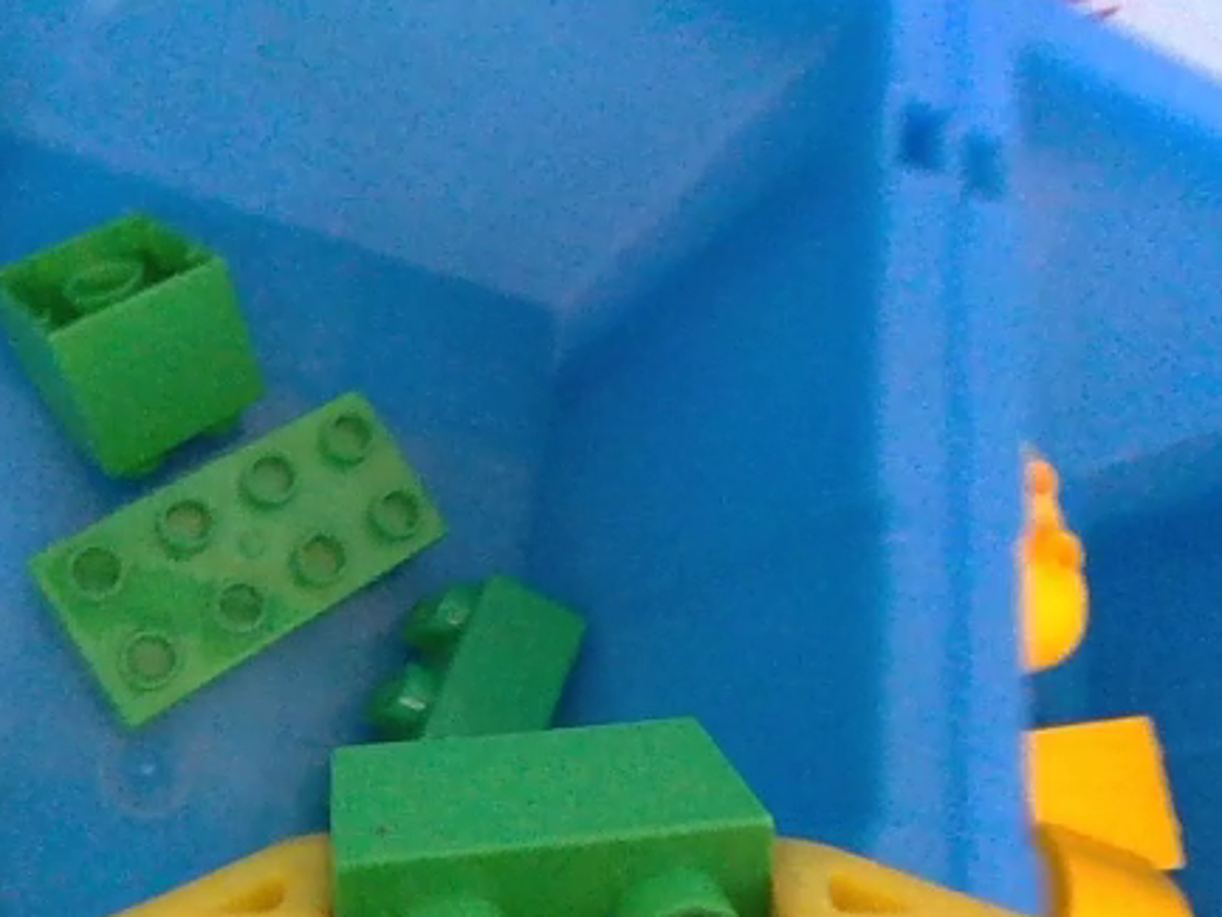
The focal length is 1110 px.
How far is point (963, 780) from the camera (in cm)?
11.9
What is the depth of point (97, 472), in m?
0.197
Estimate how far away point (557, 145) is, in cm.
18.4
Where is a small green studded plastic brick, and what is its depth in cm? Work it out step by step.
Location: (196, 577)
Edge pixels: (79, 645), (397, 451)
Apparent size = sqrt((397 - 79)**2 + (645 - 451)**2) = 373 px
Real size ~ 6.1 cm
Distance = focal length * real size / apparent size = 1110 * 6.1 / 373 = 18.2 cm
